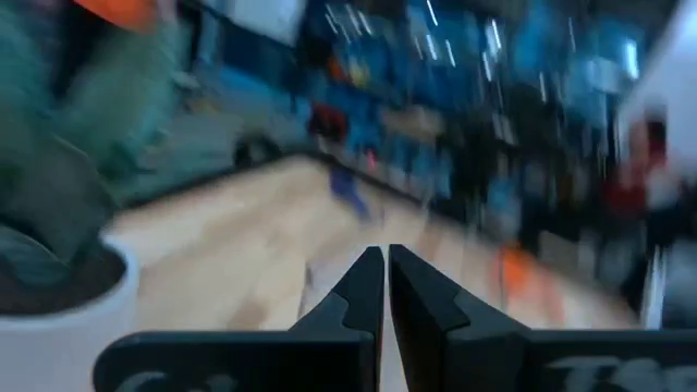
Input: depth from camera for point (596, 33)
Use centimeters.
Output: 192.2 centimeters
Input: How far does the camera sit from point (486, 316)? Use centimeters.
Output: 6.3 centimeters
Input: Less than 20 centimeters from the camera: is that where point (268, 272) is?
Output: nope
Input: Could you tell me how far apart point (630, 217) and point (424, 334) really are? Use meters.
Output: 2.200 meters
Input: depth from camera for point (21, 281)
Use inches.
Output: 8.2 inches
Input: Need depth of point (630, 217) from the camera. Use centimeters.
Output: 176.9 centimeters
